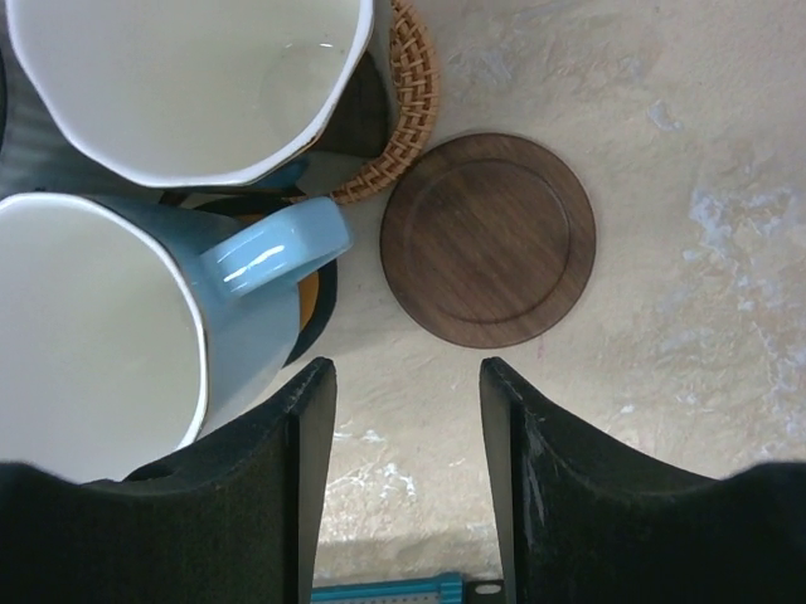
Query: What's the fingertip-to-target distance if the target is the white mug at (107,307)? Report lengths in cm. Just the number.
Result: 10.9
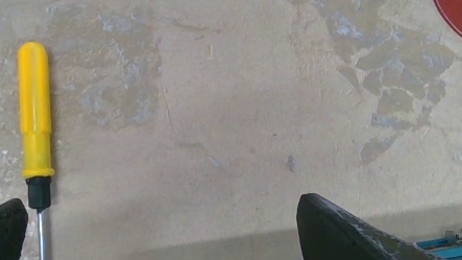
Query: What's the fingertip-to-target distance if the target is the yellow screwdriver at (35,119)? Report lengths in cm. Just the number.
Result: 14.4
